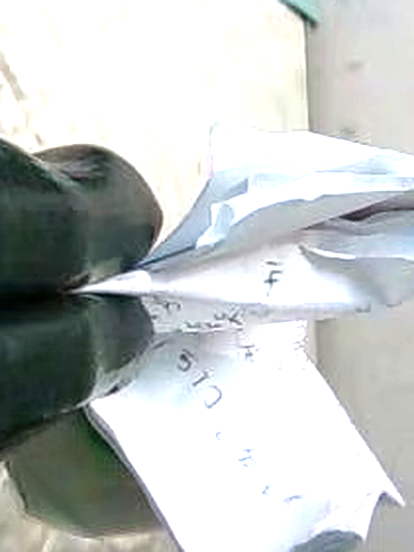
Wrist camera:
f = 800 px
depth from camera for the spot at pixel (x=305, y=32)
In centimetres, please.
143.9 cm
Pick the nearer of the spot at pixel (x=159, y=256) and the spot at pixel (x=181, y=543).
the spot at pixel (x=159, y=256)
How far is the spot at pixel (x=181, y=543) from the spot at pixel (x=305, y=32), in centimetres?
141.8 cm
